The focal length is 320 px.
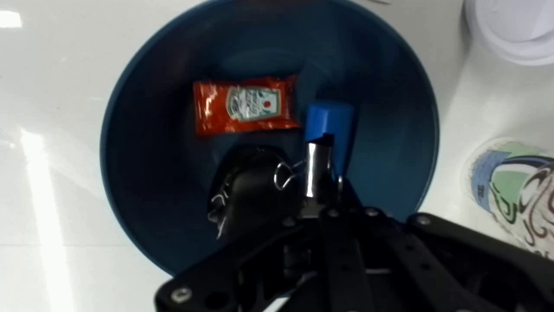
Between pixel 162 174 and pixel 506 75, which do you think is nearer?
pixel 162 174

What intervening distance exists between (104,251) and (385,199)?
0.693 ft

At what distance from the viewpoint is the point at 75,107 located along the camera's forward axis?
196 mm

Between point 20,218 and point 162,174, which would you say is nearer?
point 162,174

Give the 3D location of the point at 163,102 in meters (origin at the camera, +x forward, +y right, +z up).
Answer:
(0.181, -0.066, 0.031)

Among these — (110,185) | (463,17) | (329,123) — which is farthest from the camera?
(463,17)

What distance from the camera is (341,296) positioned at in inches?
2.99

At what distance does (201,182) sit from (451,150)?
19.6 centimetres

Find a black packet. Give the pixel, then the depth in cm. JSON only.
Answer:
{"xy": [259, 191], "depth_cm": 16.9}

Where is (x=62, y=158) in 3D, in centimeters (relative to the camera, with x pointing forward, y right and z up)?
(20.8, -14.2, -0.1)

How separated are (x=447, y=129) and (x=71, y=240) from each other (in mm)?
296

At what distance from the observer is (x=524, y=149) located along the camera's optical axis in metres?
0.224

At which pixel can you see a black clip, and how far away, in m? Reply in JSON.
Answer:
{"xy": [317, 169], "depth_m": 0.166}

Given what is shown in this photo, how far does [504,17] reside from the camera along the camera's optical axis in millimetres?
201

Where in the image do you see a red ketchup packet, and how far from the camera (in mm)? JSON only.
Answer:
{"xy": [247, 105], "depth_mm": 192}

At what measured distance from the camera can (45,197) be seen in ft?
0.715

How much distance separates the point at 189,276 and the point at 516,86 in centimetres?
26.7

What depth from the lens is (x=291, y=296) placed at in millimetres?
89

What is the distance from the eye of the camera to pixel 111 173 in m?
0.156

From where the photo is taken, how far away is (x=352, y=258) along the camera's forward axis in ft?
0.307
